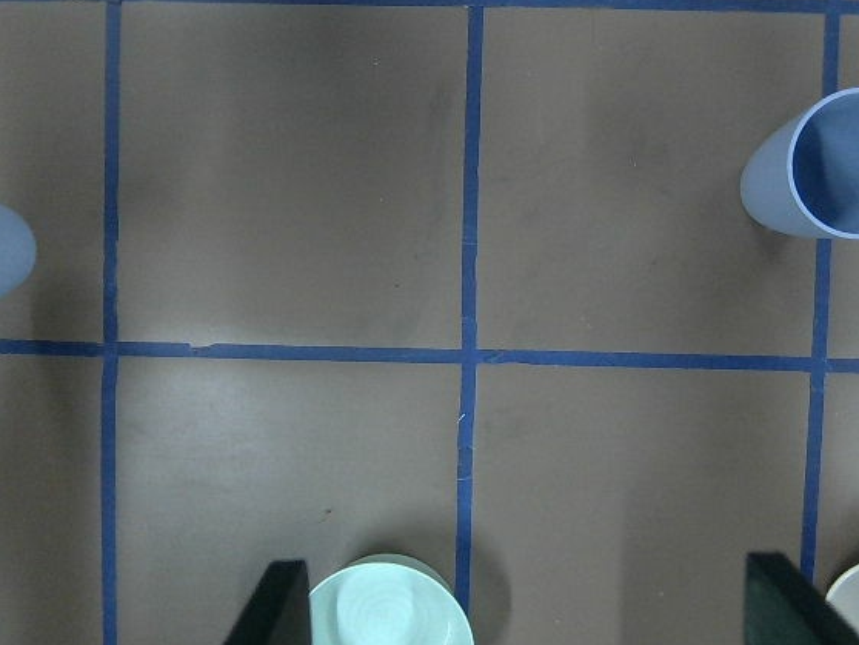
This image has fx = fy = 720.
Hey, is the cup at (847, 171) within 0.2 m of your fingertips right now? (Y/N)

N

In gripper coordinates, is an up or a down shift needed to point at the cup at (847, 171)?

up

